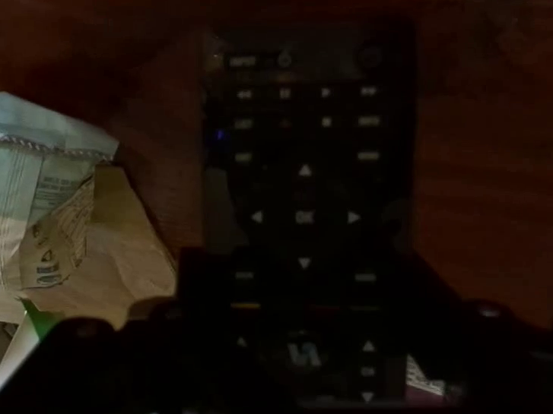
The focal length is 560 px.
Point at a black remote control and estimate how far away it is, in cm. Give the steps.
Position in the image: (341, 177)
Edges: (204, 207), (409, 211)
Span in the image = sqrt((409 - 204)^2 + (211 - 207)^2) = 205 px
Actual span ≈ 5.7 cm
Distance = focal length * actual span / span in the image = 560 * 5.7 / 205 = 15.6 cm
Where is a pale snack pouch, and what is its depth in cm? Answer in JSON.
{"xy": [13, 154], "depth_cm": 22.3}
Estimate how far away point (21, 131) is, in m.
0.23
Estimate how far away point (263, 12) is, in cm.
20.1
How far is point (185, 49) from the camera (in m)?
0.22
